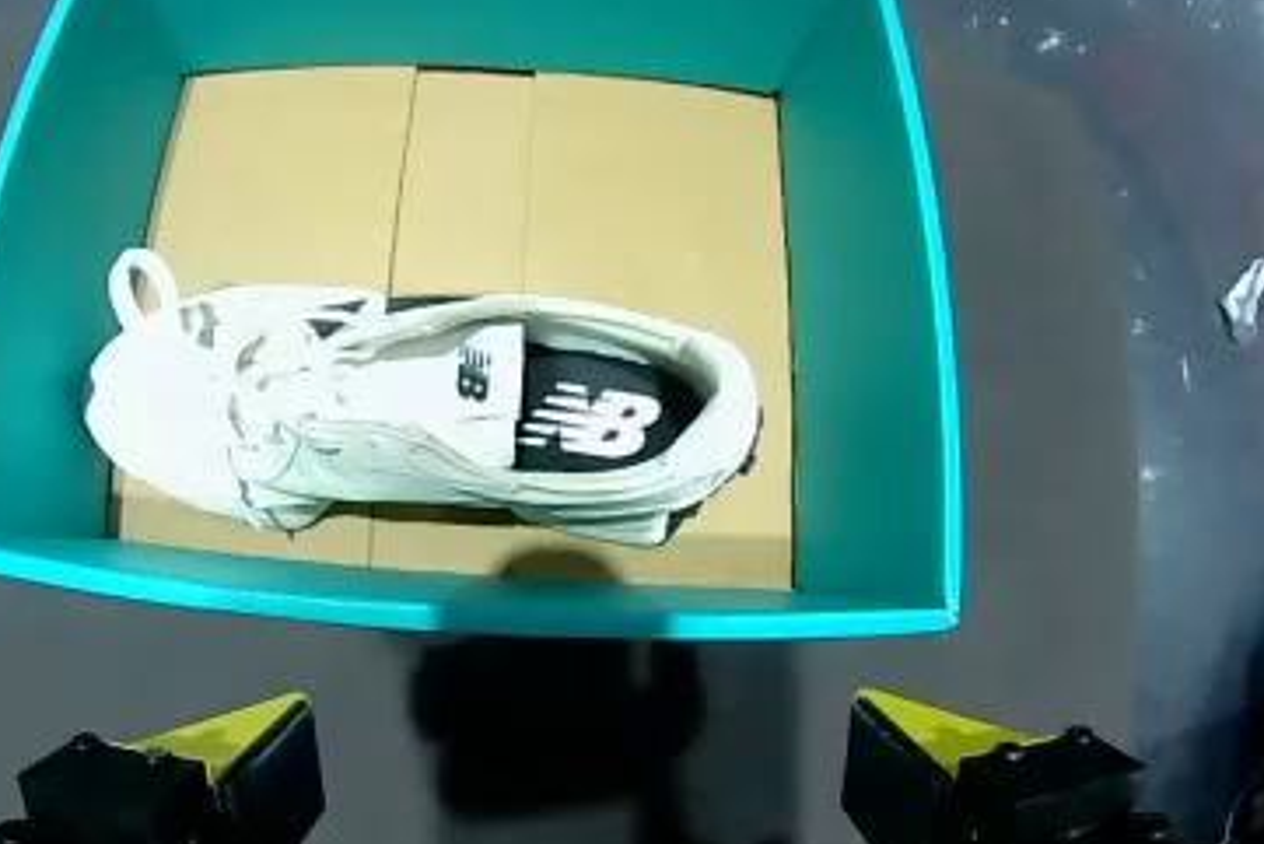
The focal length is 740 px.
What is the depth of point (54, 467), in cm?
27.3
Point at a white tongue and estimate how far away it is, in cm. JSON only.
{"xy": [463, 390], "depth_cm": 25.4}
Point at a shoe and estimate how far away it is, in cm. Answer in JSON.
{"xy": [267, 404], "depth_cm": 25.9}
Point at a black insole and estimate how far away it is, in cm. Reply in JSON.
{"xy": [593, 414], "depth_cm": 30.7}
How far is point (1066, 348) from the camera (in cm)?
41.1
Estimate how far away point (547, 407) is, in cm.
30.5
